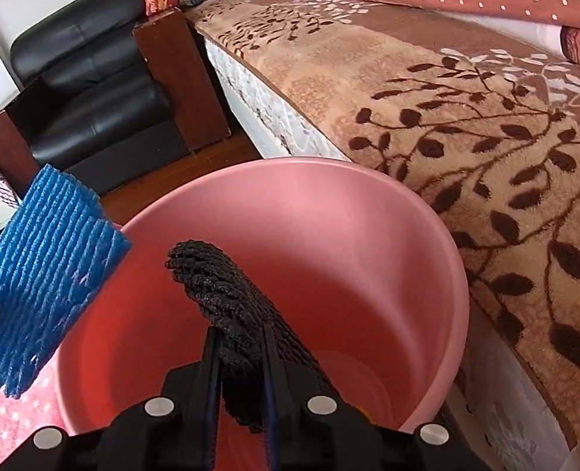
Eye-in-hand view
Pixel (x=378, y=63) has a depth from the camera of 376 millimetres.
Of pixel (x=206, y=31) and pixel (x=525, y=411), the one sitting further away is pixel (x=206, y=31).
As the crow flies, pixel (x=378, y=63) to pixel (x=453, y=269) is 307 millimetres.
